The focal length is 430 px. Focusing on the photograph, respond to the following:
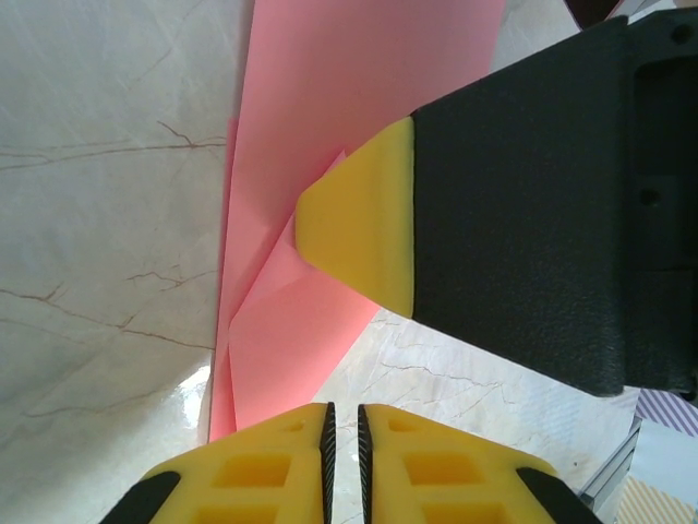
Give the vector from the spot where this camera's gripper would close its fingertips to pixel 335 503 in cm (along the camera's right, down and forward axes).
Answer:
(-0.3, 4.8, 5.4)

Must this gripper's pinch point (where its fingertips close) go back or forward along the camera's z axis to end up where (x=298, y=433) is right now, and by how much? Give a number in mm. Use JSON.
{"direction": "back", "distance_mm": 18}

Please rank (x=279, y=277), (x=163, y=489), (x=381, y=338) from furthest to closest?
(x=381, y=338), (x=279, y=277), (x=163, y=489)

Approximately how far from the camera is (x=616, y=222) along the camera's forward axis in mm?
56

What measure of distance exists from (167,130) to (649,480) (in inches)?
28.59

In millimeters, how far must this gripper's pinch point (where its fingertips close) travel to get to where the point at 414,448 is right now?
26

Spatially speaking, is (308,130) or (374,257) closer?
(374,257)

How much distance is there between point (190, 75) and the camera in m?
0.085

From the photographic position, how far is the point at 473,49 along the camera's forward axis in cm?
14.6

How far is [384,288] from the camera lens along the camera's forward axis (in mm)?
76

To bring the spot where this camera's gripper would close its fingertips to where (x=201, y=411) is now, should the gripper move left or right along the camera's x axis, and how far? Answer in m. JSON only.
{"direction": "left", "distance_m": 0.035}

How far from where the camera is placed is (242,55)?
9.1 cm

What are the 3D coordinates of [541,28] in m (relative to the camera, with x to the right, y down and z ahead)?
(0.081, -0.096, 0.173)

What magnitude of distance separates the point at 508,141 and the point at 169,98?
0.063 metres

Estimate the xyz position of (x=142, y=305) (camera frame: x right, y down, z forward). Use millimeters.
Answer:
(-41, 9, 88)

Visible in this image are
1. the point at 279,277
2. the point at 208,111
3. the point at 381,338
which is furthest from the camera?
the point at 381,338

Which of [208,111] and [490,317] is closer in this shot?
[490,317]

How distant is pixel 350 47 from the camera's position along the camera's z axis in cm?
11.0

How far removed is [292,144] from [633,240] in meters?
0.074

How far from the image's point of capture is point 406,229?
0.074 meters

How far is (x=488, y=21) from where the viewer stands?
148 millimetres

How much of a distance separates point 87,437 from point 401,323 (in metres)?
0.098

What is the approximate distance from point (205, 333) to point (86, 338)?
0.97 inches

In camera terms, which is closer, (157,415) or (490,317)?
(490,317)

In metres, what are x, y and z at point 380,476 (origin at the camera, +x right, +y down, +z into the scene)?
(0.005, 0.031, 0.061)

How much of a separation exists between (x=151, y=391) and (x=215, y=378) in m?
0.015

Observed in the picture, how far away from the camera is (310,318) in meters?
0.120
